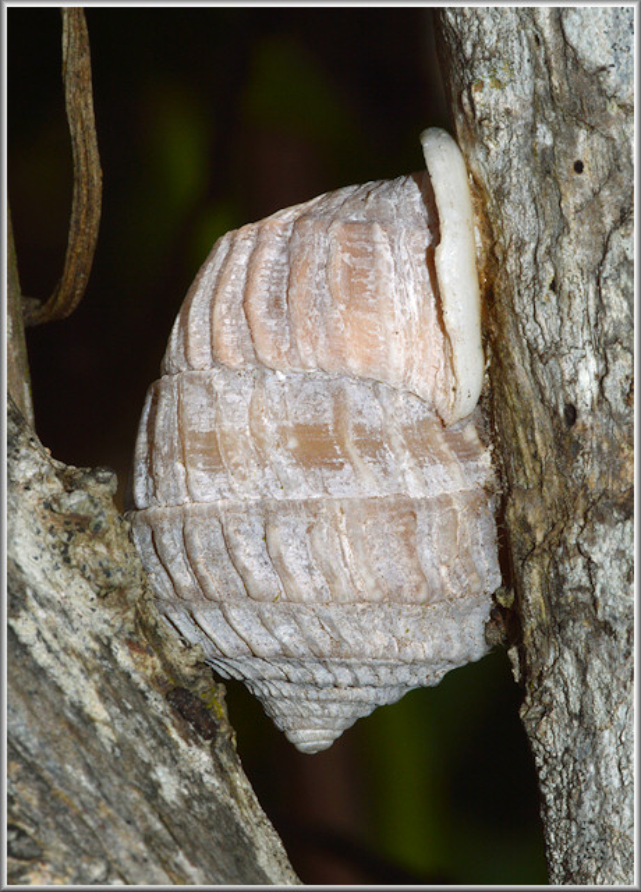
What is the depth separation between the thin curved twig at (81, 174) and the surface at (258, 64), the farther of the two?
Answer:
3.4 centimeters
Distance of the ribbed snail shell at (325, 453) from the lens?
Answer:
5.9 centimeters
Find out if the surface at (346, 604) is farther than 10 centimeters from the camera
Reply YES or NO.
Answer:
NO
